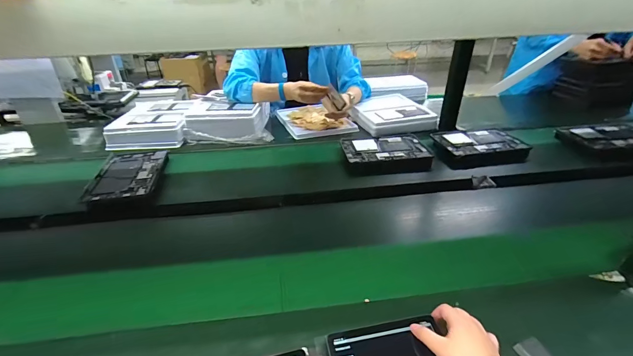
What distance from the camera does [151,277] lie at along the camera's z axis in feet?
2.172

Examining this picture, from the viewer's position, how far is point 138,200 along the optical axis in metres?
0.759

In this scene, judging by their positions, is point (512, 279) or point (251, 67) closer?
point (512, 279)

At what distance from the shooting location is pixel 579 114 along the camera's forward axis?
1.412m

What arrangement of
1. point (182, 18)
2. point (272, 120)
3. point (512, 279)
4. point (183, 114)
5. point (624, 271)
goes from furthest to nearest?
point (272, 120), point (183, 114), point (512, 279), point (624, 271), point (182, 18)

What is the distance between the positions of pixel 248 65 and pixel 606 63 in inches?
53.56

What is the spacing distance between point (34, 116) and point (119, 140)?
20.95 inches

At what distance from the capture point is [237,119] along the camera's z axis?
1.054m

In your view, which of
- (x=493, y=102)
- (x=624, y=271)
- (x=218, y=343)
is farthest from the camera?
(x=493, y=102)

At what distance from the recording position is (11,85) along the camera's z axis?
3.814 feet

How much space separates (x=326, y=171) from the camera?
962mm

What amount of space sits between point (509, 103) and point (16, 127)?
226.6cm

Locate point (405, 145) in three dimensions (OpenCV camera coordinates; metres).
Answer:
(0.281, -0.103, 1.014)

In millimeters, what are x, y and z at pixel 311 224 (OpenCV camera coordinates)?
(-16, 123, 839)

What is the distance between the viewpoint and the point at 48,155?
1.267m

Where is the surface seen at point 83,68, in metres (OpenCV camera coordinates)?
(-0.947, -0.442, 1.255)

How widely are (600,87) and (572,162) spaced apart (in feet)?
1.598

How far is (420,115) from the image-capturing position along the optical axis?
115.1 centimetres

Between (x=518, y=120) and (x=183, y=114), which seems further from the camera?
(x=518, y=120)

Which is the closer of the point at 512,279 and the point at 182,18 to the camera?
the point at 182,18

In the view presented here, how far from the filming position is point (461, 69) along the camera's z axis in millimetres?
1042

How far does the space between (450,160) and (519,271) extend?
1.197ft

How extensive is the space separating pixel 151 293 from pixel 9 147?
101.7 centimetres
